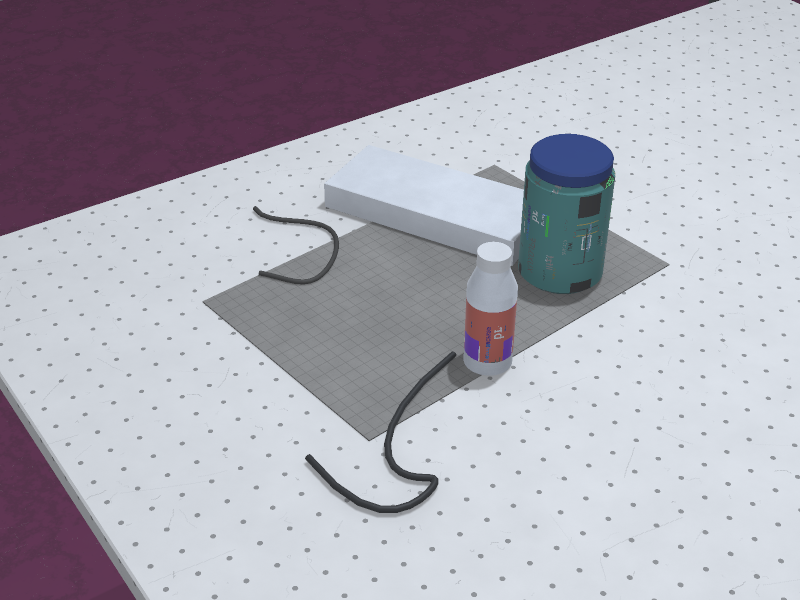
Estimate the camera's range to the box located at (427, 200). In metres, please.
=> 1.30
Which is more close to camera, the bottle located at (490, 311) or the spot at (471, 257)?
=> bottle located at (490, 311)
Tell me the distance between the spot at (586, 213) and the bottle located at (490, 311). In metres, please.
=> 0.15
